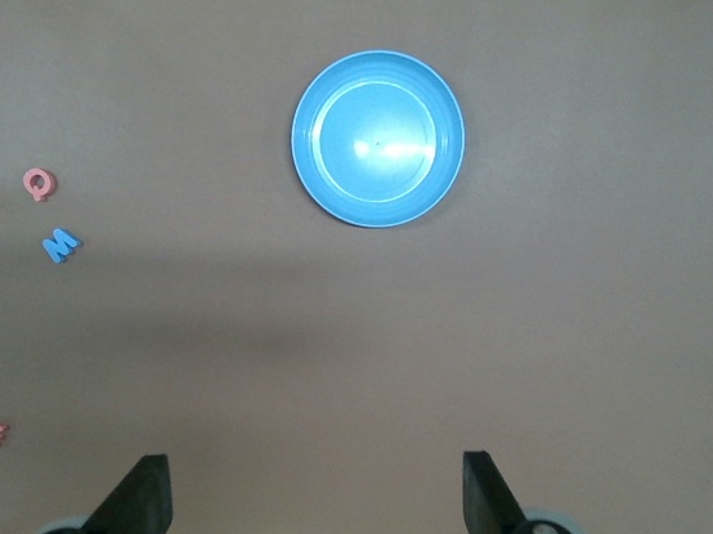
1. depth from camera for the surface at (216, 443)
0.642m
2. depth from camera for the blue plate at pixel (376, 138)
0.586m
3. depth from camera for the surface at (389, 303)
0.617m
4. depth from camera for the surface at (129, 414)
0.638m
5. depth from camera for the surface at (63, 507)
0.656m
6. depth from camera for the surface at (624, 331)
0.620m
